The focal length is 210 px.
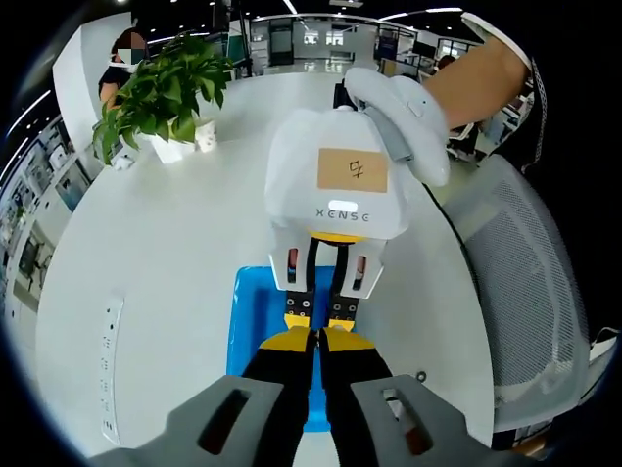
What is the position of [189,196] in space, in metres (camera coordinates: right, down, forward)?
(-0.248, -0.076, 0.365)

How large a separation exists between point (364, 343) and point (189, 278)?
0.876ft

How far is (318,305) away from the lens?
234 millimetres

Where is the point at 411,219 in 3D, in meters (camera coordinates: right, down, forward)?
(0.171, -0.024, 0.321)

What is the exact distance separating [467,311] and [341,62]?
5768mm

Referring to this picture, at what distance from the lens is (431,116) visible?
0.192 feet

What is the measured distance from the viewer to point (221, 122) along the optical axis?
59.6 centimetres

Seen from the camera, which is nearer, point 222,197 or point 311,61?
point 222,197

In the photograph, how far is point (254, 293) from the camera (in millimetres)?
237

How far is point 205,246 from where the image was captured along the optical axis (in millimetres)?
293

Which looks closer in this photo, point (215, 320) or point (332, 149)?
point (332, 149)

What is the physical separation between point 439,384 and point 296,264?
233 mm

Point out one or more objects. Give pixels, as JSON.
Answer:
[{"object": "office chair", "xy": [527, 273]}]

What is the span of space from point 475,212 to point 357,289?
1.038ft

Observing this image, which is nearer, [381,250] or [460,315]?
[381,250]

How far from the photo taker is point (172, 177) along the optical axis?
1.350 ft

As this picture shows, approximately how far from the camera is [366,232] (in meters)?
0.075

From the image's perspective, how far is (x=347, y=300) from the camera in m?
0.152
